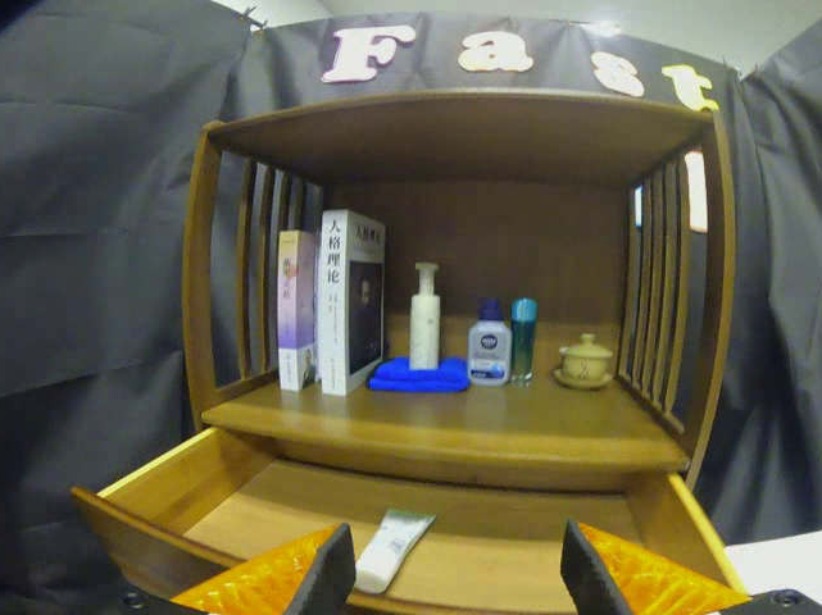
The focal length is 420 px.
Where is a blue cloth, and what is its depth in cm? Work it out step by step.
Position in the image: (396, 378)
Endpoints: (373, 374), (466, 374)
Apparent span = 466 − 373 = 93 px
Physical span ≈ 12.5 cm
Distance from the camera = focal length × physical span / apparent span = 420 × 12.5 / 93 = 56.5 cm
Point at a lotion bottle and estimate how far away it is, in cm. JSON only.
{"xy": [425, 301], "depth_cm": 60.1}
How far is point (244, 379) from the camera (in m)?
0.50
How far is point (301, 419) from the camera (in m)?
0.43
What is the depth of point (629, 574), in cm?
10.3
